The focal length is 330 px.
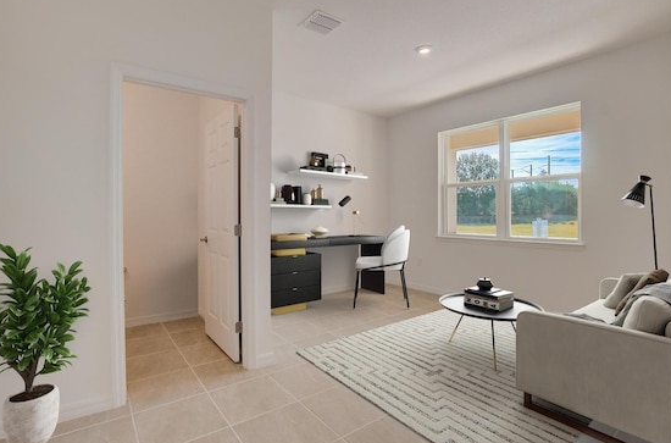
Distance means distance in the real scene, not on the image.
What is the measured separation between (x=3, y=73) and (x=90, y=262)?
41.4 inches

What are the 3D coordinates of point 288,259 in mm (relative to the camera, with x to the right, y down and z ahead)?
(-522, 420, 3710)

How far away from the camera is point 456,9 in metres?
2.54

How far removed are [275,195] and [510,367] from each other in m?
3.08

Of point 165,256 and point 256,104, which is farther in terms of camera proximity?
point 165,256

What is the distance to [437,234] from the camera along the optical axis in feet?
15.8

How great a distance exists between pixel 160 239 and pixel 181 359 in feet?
4.79

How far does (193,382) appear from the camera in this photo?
2.25 meters

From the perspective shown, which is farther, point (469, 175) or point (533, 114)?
point (469, 175)

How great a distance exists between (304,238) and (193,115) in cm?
186

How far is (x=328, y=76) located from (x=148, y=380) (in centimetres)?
339

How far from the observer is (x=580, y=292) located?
11.5 ft

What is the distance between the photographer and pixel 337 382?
7.41ft

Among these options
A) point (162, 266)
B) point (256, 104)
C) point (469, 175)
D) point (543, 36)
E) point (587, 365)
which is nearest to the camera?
point (587, 365)

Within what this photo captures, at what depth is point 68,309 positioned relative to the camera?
1599 mm

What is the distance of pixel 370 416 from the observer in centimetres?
187

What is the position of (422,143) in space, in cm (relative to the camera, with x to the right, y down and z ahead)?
(132, -118, 504)

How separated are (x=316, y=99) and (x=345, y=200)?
147 cm

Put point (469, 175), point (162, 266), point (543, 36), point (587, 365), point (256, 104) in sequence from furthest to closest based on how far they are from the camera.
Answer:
point (469, 175) → point (162, 266) → point (543, 36) → point (256, 104) → point (587, 365)

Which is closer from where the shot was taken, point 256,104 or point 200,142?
point 256,104

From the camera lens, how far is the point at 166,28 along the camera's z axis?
2.11 metres

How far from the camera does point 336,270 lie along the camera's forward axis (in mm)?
4923

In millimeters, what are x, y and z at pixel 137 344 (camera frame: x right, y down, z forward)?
(-1723, 1071, 2898)
